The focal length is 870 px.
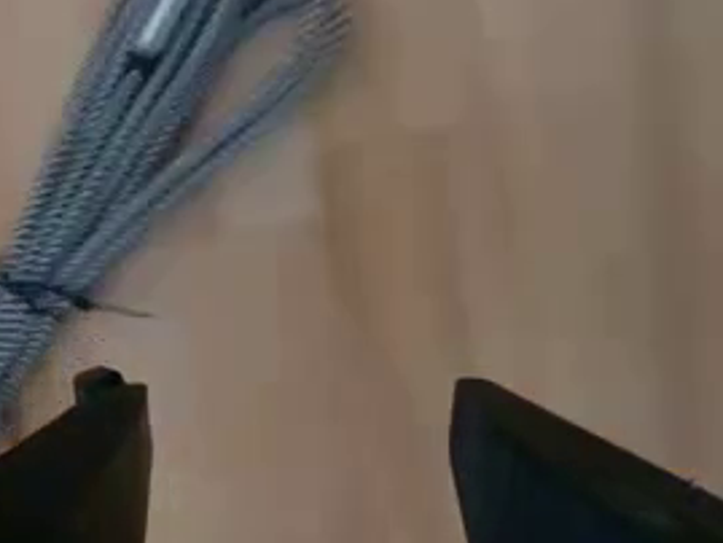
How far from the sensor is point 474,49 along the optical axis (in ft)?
0.54

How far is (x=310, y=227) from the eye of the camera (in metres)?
0.18

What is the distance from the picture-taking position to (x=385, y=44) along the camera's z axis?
0.548 ft

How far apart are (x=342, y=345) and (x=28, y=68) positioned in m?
0.09

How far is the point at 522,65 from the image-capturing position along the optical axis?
16.3cm

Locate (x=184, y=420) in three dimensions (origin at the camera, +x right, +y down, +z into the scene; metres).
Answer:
(-0.040, 0.034, 0.192)

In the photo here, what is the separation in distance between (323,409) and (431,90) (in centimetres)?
6.9

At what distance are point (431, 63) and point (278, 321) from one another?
6.0 cm

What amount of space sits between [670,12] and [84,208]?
0.394 feet

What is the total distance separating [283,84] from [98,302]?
0.213 feet

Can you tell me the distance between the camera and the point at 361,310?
179 millimetres

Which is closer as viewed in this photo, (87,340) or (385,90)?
(385,90)

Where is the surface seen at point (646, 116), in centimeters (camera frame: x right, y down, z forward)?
(4.9, -2.7, 16.1)

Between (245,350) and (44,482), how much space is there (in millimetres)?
116

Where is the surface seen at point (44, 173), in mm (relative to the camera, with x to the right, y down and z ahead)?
(-69, -22, 183)

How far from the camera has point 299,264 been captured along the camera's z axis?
0.18m

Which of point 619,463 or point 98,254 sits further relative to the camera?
point 98,254

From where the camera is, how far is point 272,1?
0.555 feet

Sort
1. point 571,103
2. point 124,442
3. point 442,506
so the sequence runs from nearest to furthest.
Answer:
1. point 124,442
2. point 571,103
3. point 442,506

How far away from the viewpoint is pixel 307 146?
17.4cm

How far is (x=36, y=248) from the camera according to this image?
18.8 cm

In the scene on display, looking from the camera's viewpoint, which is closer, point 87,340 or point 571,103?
point 571,103

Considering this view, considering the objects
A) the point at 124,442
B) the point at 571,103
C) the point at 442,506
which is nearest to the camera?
the point at 124,442
